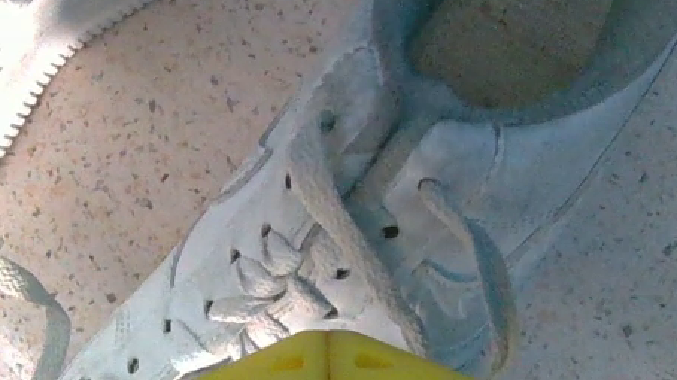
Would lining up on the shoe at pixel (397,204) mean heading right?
yes
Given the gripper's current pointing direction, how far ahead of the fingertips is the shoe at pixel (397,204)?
1.2 inches
